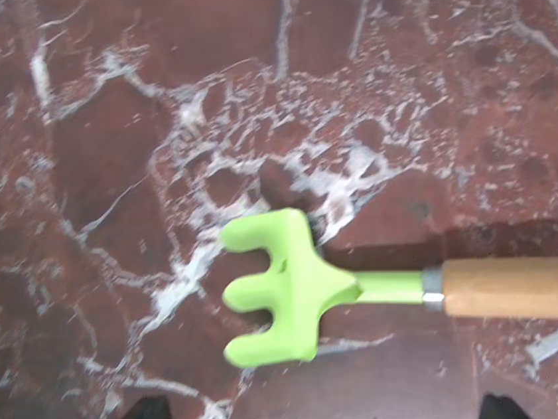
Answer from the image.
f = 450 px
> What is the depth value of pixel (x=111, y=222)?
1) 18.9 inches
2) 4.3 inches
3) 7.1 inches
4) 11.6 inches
4
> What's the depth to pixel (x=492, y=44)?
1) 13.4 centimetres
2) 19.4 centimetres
2
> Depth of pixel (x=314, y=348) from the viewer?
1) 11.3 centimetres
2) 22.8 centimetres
2
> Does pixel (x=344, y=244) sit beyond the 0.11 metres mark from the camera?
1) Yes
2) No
1
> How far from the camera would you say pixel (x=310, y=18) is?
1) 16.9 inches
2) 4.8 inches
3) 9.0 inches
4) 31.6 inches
3
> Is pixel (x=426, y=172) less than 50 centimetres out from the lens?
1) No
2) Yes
2
